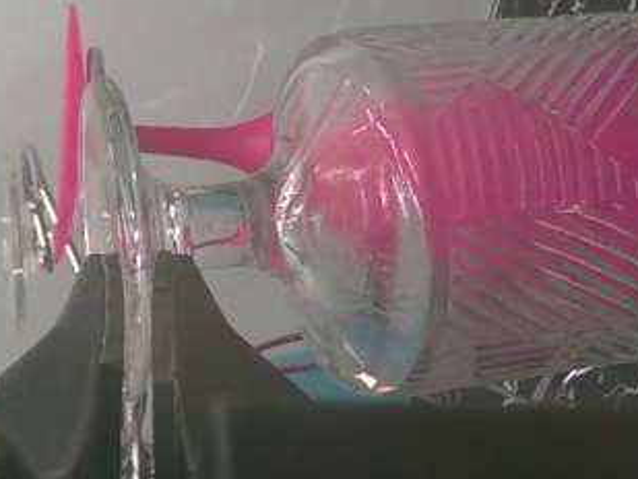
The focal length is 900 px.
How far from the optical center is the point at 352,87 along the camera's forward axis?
0.150m

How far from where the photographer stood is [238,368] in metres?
0.095

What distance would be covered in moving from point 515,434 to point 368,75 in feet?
0.385

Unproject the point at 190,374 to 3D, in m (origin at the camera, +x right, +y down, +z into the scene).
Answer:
(-0.013, 0.014, 0.092)

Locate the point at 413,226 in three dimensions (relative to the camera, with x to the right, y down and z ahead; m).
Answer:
(0.013, -0.002, 0.137)

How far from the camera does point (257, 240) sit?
0.157 meters

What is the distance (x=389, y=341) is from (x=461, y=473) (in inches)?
4.39

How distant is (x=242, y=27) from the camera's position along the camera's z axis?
623mm

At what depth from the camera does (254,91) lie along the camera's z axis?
2.131 ft

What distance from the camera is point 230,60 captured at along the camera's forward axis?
0.631 m

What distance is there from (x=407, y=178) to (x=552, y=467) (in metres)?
0.103

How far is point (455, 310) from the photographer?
141mm

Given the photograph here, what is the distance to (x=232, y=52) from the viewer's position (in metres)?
0.628

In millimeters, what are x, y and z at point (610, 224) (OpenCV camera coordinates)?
(42, -3, 142)

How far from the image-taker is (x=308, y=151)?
153mm
